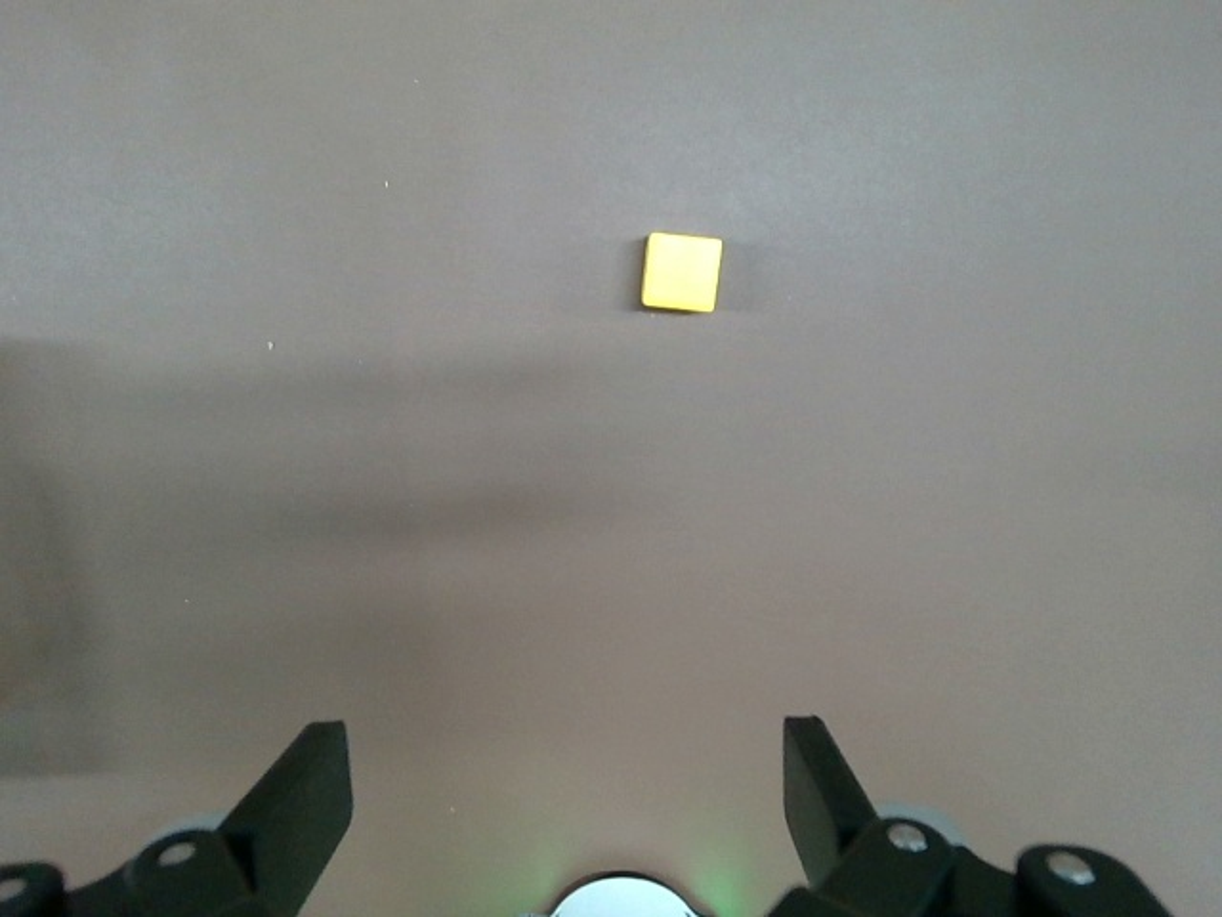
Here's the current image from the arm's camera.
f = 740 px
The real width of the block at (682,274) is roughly 6 cm.
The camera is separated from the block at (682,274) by 53 cm.
